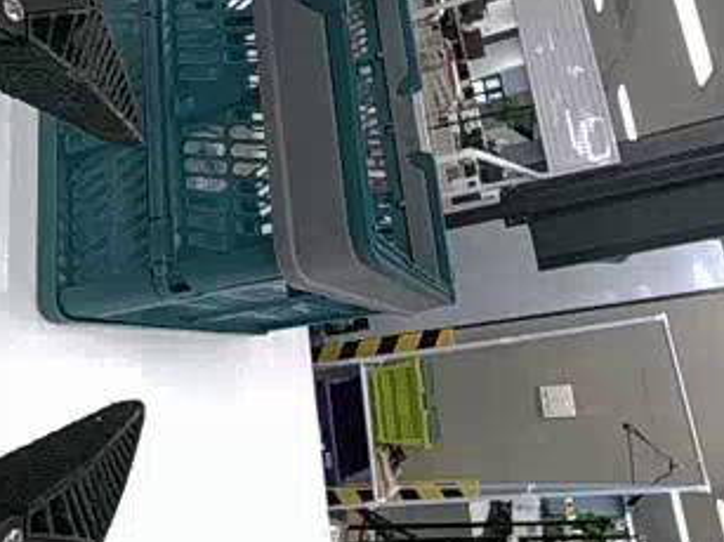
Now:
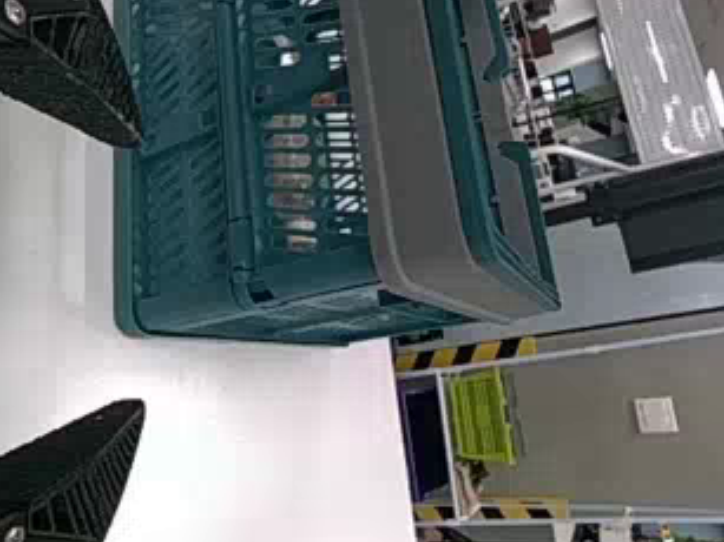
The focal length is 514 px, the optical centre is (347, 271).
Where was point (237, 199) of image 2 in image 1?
[158, 198]
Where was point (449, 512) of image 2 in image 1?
[368, 495]
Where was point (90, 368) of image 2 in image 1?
[13, 352]
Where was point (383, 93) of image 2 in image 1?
[290, 115]
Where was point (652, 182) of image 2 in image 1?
[555, 189]
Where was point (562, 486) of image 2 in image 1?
[476, 467]
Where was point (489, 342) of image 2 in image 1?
[411, 333]
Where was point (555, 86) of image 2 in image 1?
[486, 88]
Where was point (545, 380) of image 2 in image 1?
[461, 369]
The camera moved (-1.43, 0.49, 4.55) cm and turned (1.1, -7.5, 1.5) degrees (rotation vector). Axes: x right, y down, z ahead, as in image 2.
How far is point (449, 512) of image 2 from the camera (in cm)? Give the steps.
Match in image 1: (368, 495)
Lens distortion: small
Corrected for the turn = (368, 495) rotated by (-1.1, 7.5, -1.5) degrees = (443, 509)
Disparity in x = 443 − 449 = -6 px, too small to triangulate
Depth by eye ≈ 192.7 cm
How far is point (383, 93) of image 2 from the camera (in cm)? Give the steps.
Match in image 1: (290, 115)
Lens distortion: small
Corrected for the turn = (290, 115) rotated by (-1.1, 7.5, -1.5) degrees = (354, 127)
Disparity in y = 127 − 93 = 34 px
Pixels from centre = 127 − 271 = -144 px
Depth = (focal length × move down − pixels from centre × move ahead) / disparity = (514 × 0.49 − (-144) × 4.55) / 34 = (251.86 − (-655.2)) / 34 = 907.06 / 34 = 26.7 cm
